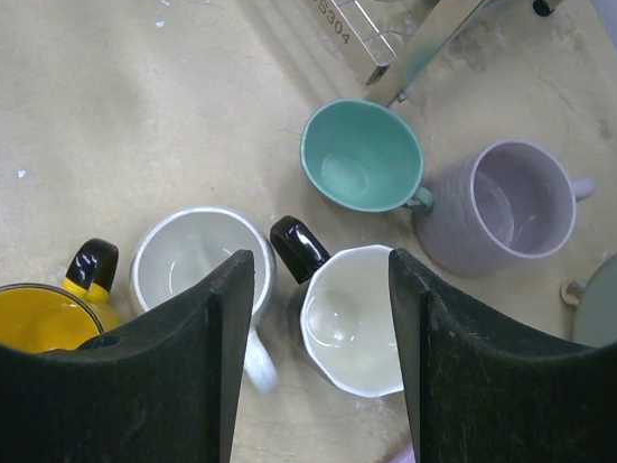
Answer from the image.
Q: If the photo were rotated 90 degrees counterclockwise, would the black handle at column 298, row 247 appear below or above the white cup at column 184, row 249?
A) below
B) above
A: B) above
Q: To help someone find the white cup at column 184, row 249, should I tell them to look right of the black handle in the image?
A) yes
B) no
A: B) no
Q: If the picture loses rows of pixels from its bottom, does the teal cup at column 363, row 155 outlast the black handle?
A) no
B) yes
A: B) yes
